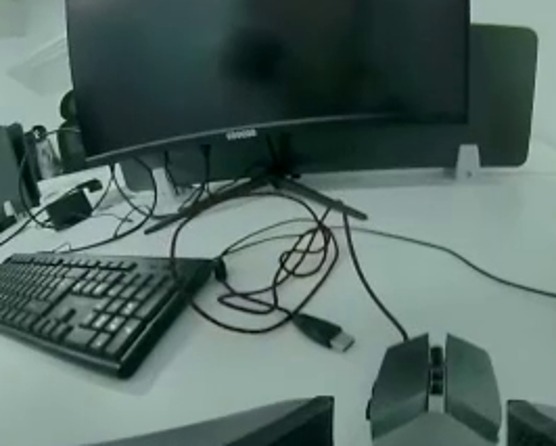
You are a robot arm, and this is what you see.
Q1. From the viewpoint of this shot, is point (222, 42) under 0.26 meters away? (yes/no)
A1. no

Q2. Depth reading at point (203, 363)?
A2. around 0.230 meters

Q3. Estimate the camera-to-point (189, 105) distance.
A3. around 0.476 meters

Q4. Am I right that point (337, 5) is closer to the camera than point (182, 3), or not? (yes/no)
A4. yes

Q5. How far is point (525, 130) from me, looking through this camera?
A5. around 0.414 meters

